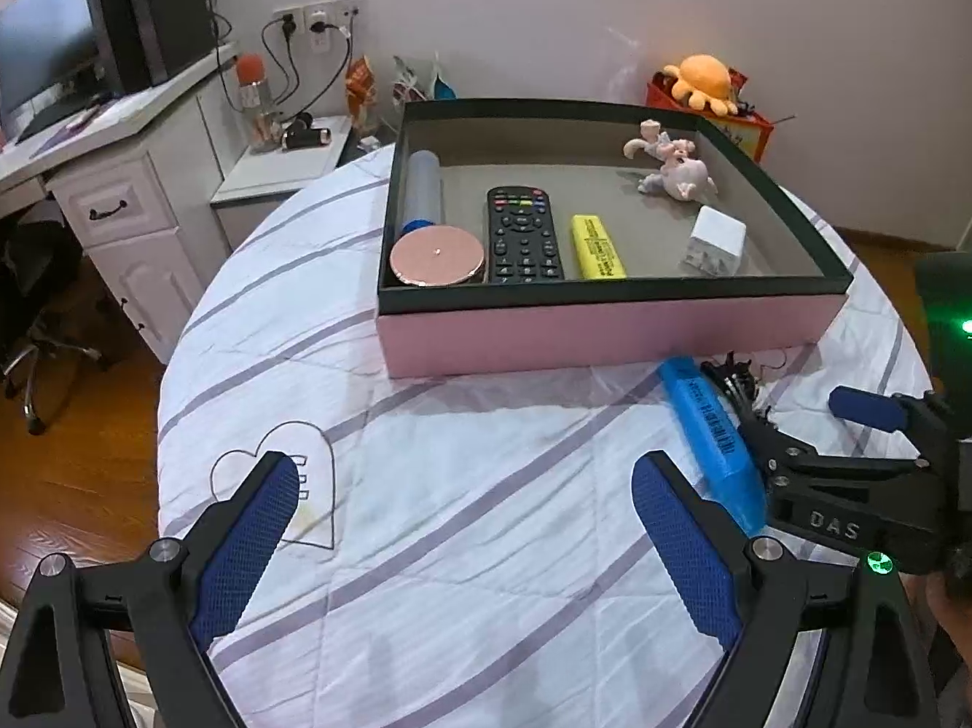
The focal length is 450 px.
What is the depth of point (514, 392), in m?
0.218
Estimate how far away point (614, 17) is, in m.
0.919
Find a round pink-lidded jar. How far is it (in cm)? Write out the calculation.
Pixel: (436, 258)
Opposite edges: (389, 260), (484, 252)
Apparent size = √((484 − 389)² + (260 − 252)²) = 95 px
Real size ≈ 4.4 cm
Distance from the camera = focal length × real size ÷ apparent size = 450 × 4.4 ÷ 95 = 20.8 cm
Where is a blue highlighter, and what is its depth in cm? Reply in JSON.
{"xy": [713, 435], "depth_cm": 18.5}
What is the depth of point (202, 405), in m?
0.210
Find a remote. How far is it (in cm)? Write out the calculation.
Pixel: (522, 235)
Opposite edges: (488, 235), (556, 235)
Apparent size = 556 − 488 = 68 px
Real size ≈ 4.2 cm
Distance from the camera = focal length × real size ÷ apparent size = 450 × 4.2 ÷ 68 = 27.8 cm
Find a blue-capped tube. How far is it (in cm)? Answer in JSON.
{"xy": [425, 191], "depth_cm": 29.7}
